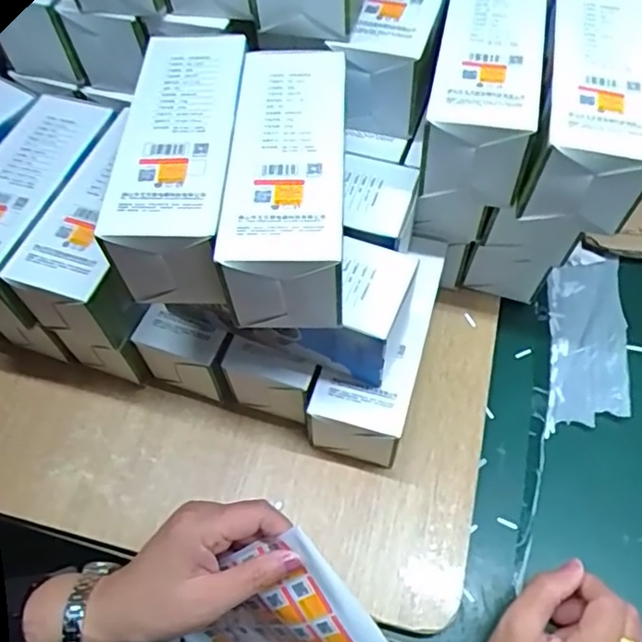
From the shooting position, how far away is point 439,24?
0.426 m

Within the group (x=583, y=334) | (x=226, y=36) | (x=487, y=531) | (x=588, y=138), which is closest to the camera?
(x=588, y=138)

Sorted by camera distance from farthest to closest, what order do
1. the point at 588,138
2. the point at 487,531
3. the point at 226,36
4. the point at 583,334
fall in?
the point at 583,334 → the point at 487,531 → the point at 226,36 → the point at 588,138

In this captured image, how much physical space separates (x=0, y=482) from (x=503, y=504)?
397mm

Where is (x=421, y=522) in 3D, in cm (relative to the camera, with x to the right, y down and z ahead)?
(7.5, 15.1, 44.9)

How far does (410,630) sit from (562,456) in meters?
0.186

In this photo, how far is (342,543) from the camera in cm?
44.4

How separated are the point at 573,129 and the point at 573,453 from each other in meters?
0.263

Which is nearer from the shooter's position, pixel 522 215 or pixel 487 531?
pixel 522 215

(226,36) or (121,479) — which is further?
(121,479)

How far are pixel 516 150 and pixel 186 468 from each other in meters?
0.339

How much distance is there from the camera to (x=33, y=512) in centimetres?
45.9

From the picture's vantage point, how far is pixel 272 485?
466 mm

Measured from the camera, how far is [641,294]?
56.5 centimetres

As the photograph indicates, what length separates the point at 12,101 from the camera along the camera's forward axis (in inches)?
19.34

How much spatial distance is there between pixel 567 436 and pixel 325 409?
8.54 inches

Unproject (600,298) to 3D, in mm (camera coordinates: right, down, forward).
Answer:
(265, -21, 566)

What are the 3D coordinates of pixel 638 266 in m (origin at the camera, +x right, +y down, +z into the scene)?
(0.308, -0.052, 0.579)

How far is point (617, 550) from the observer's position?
45.3 centimetres

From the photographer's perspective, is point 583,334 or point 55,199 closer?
point 55,199

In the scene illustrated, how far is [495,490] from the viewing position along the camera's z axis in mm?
479

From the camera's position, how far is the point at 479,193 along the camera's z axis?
1.382 ft

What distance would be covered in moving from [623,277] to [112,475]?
1.624 ft
